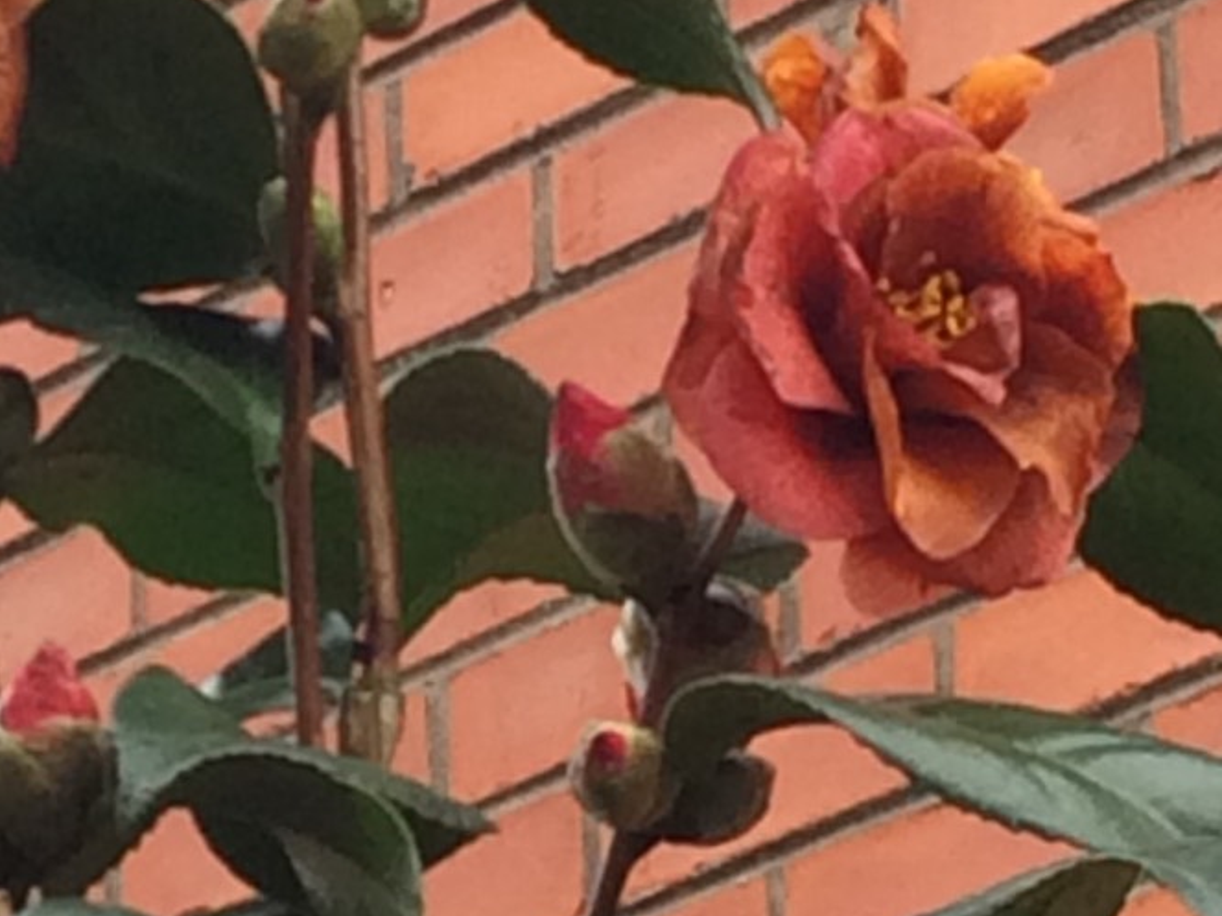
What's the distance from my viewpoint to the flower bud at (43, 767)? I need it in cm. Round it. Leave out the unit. 101
